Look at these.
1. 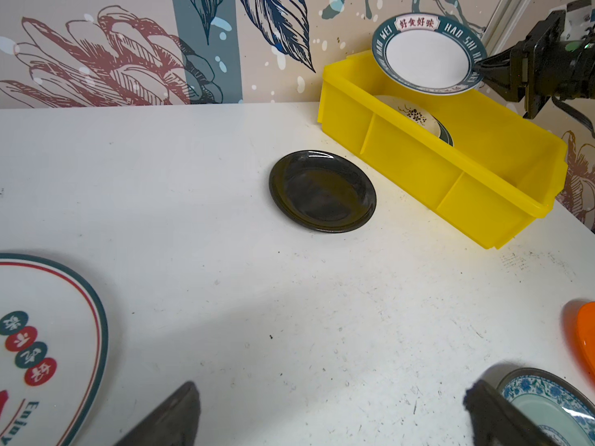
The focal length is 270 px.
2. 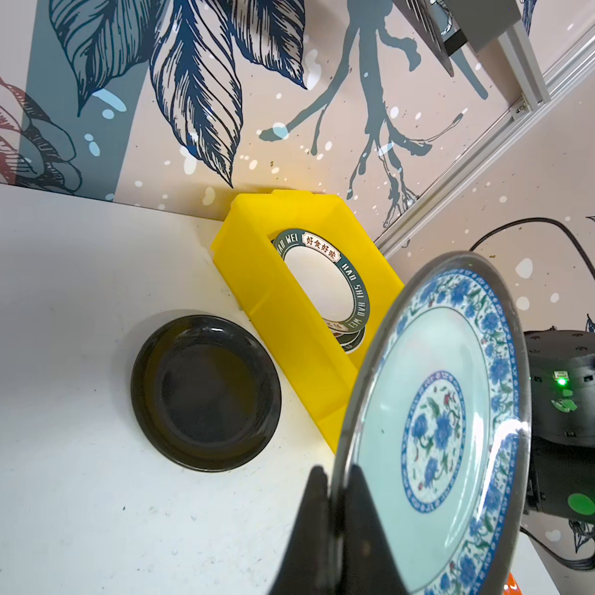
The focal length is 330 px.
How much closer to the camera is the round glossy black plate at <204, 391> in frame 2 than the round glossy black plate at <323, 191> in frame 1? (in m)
0.06 metres.

